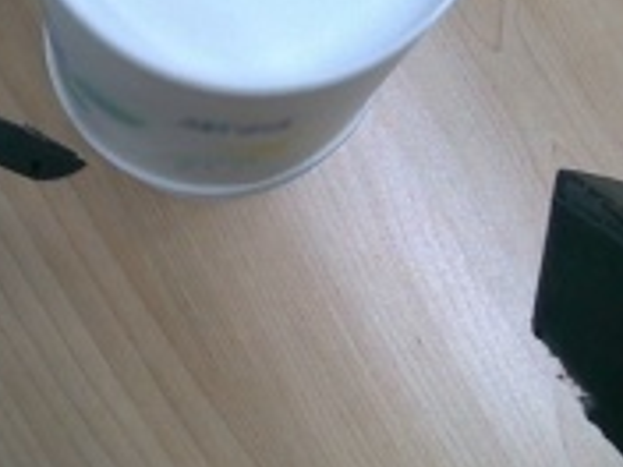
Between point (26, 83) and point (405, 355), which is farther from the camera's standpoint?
point (405, 355)

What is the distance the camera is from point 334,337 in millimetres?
272

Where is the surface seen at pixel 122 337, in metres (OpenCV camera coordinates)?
(-0.065, 0.036, 0.261)

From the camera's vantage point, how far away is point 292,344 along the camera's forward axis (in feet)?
0.885

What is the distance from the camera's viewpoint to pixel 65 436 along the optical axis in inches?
10.20

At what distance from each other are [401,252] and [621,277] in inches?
7.43

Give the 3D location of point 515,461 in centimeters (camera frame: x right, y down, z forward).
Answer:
(6.7, 7.7, 28.2)

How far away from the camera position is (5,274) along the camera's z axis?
25.4cm

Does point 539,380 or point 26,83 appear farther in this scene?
point 539,380

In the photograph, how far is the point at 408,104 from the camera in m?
0.273

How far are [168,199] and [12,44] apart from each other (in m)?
0.077

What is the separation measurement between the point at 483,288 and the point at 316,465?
3.26 inches

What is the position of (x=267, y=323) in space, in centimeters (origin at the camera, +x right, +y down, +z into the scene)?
(-1.6, 3.1, 26.8)

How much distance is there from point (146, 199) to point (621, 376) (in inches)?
7.69

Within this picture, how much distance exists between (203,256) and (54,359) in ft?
0.203

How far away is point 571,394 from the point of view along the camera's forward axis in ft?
0.933

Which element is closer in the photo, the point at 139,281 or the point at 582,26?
the point at 139,281

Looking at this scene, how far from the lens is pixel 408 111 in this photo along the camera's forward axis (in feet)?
0.897

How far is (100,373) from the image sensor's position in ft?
0.854

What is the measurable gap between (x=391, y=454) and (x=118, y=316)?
0.341 ft

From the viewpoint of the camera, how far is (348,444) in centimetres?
27.4
